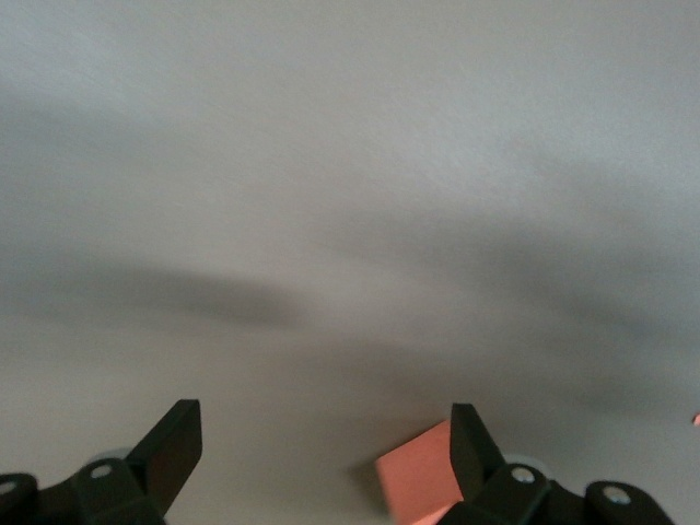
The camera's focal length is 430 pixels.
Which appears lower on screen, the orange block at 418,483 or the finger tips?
The orange block at 418,483.
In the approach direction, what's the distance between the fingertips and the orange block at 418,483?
92 millimeters.
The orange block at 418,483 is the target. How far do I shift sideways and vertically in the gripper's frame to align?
51 millimeters right and 81 millimeters down.
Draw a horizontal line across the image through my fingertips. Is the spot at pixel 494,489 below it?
Yes.
